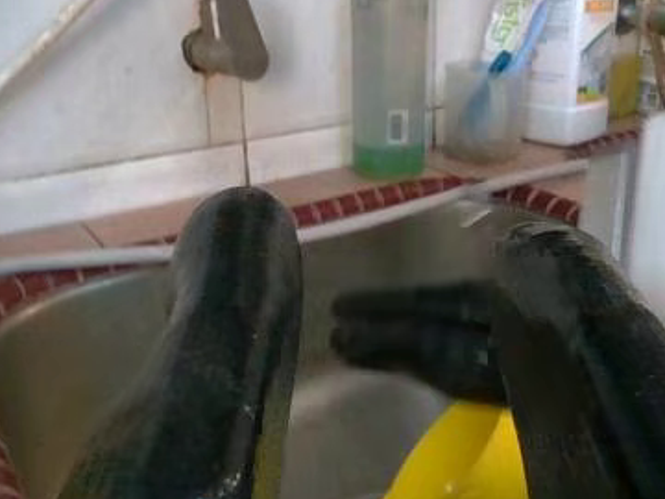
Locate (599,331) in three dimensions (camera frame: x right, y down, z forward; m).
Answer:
(0.026, 0.008, 0.073)

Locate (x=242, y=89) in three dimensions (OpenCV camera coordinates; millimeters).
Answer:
(-67, -121, 562)

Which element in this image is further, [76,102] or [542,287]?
[76,102]

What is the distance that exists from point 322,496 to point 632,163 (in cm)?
36.7

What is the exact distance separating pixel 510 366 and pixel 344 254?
442mm

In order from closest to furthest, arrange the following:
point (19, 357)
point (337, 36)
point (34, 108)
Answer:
point (19, 357)
point (34, 108)
point (337, 36)

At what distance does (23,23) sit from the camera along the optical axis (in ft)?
1.524

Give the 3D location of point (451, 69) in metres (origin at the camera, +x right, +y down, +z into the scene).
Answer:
(0.102, -0.153, 0.626)

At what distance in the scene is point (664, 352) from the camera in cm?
6.9

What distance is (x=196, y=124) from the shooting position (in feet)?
1.803

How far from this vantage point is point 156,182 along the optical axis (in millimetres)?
544

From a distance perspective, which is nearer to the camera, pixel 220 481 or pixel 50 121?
pixel 220 481

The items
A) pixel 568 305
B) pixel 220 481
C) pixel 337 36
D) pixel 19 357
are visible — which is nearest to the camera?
pixel 220 481

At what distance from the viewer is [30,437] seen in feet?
1.333

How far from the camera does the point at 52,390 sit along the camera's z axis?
433 mm

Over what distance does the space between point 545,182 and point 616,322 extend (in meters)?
0.530

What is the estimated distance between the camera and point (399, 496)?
0.441 m

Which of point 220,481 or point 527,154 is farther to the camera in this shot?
point 527,154

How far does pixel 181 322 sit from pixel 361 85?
0.521 metres

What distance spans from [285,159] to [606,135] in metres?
0.305

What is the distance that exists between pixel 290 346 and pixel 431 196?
19.22 inches

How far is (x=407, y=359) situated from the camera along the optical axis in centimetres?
23.4

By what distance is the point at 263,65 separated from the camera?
0.488 meters
